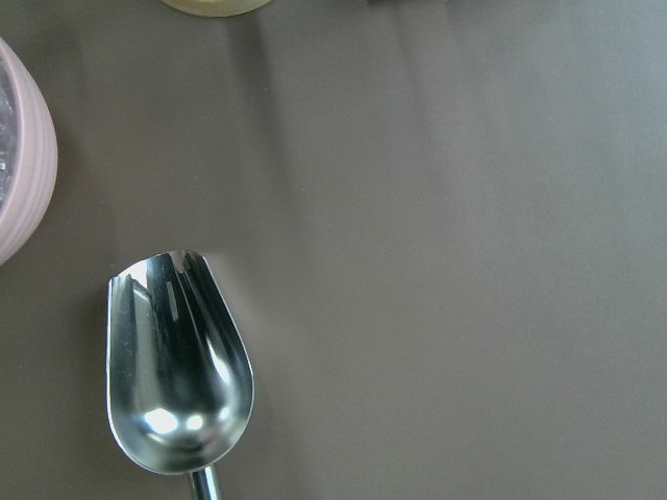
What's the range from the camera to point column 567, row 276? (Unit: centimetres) It's about 35.3 cm away.
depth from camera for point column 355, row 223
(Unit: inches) Roughly 14.0 in from the viewpoint.
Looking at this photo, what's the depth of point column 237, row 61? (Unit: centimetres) About 36.1 cm from the camera.
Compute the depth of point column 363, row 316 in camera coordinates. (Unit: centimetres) About 35.3 cm from the camera.
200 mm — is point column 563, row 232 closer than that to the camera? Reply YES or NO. NO.
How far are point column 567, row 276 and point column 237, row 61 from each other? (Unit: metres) 0.292 m or so.
